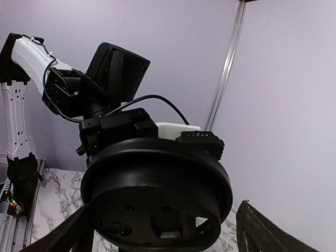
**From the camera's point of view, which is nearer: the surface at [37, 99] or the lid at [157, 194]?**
the lid at [157, 194]

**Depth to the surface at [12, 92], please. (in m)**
approximately 0.317 metres

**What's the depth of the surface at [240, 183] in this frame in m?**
approximately 0.688 metres

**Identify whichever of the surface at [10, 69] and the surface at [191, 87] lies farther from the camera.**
the surface at [191, 87]

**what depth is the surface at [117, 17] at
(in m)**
approximately 0.576 metres

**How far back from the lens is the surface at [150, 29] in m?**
approximately 0.641 metres

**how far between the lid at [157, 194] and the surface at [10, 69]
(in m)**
approximately 0.444 metres

